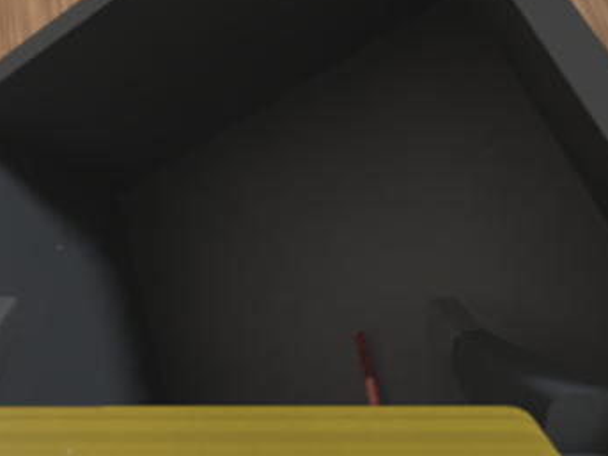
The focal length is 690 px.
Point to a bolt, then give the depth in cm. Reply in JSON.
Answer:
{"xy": [367, 369], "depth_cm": 21.1}

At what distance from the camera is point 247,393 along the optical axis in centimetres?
22.9

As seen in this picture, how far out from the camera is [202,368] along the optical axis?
0.779 ft

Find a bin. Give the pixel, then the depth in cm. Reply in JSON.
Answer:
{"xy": [366, 185], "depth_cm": 23.0}

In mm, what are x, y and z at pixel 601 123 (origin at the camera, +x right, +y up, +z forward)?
(50, 18, 123)

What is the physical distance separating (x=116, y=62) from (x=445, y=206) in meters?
0.110

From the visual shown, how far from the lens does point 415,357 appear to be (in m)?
0.210

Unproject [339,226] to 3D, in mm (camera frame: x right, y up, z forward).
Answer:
(11, 1, 230)

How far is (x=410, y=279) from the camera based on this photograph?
0.709ft

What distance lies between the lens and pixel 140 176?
0.266 m

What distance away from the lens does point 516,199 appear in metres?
0.209

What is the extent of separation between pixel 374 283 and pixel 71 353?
95 millimetres

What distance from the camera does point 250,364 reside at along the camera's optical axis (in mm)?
231

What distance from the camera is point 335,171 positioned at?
23.5 cm
